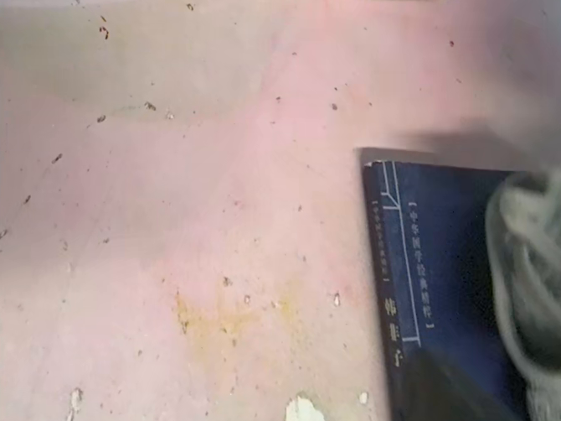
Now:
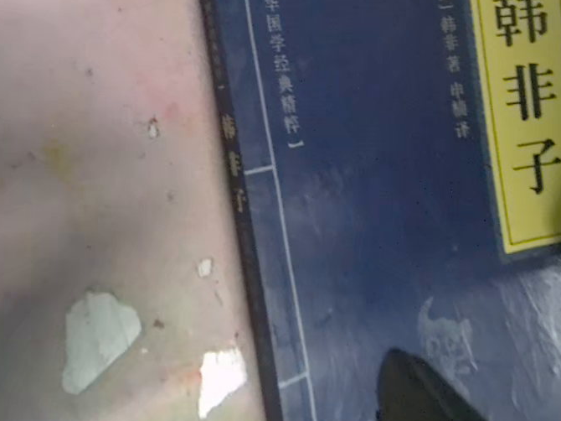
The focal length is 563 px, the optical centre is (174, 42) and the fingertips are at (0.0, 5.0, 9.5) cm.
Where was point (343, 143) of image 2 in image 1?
[456, 329]
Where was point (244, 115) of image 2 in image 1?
[401, 301]
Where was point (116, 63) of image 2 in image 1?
[318, 254]
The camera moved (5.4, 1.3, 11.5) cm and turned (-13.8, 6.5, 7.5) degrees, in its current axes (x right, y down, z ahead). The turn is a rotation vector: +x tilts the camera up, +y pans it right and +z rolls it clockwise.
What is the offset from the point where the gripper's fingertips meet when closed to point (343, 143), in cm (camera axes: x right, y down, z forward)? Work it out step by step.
In image 1: (456, 329)
Lens distortion: small
With the camera's turn undone = (456, 329) rotated by (13.8, -6.5, -7.5) degrees = (384, 136)
Shift in x = 384 - 343 = 41 px
Pixels from centre = 384 - 174 = 210 px
Depth = (focal length * move right - pixels from centre * move ahead) / shift = (563 * 5.4 - 210 * 11.5) / 41 = (3040.2 - 2415) / 41 = 625.2 / 41 = 15.2 cm
Right of the camera: about 4.5 cm
Down from the camera: about 2.5 cm
Offset = (right, down, depth) - fingertips = (4.5, 2.5, 15.2) - (0.0, 5.0, 9.5) = (4.5, -2.5, 5.7) cm
Between the fingers? no
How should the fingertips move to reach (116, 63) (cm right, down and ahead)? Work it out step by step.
In image 1: (318, 254)
Lens distortion: small
With the camera's turn undone = (318, 254) rotated by (13.8, -6.5, -7.5) degrees = (261, 92)
Shift in x = 261 - 116 = 145 px
Pixels from centre = 261 - 174 = 87 px
Depth = (focal length * move right - pixels from centre * move ahead) / shift = (563 * 5.4 - 87 * 11.5) / 145 = (3040.2 - 1000.5) / 145 = 2039.7 / 145 = 14.1 cm
Right of the camera = (x - centre x) * depth / focal length = (116 - 174) * 14.1 / 563 = -1.5 cm
Down from the camera = (y - centre y) * depth / focal length = (63 - 42) * 14.1 / 563 = 0.5 cm
Offset = (right, down, depth) - fingertips = (-1.5, 0.5, 14.1) - (0.0, 5.0, 9.5) = (-1.5, -4.5, 4.6) cm
Between the fingers? no
